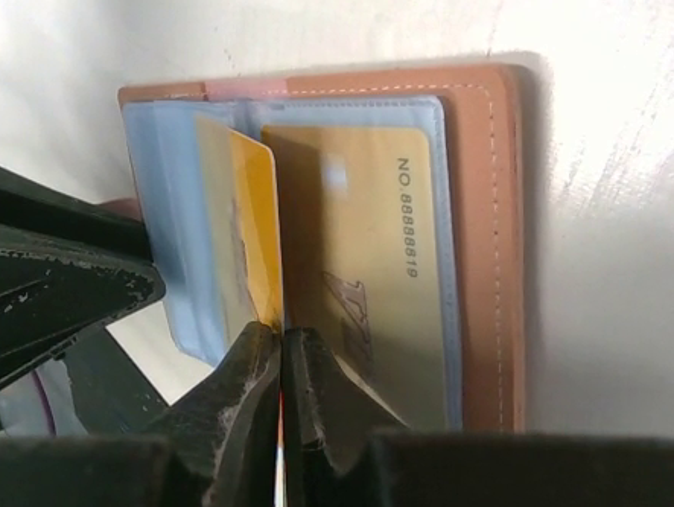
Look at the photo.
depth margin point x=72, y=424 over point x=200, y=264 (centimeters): 25.2
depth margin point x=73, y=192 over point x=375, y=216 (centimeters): 15.4
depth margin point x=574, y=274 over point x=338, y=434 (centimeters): 3.0
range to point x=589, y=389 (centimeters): 11.3
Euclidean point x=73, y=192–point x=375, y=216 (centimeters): 20.8
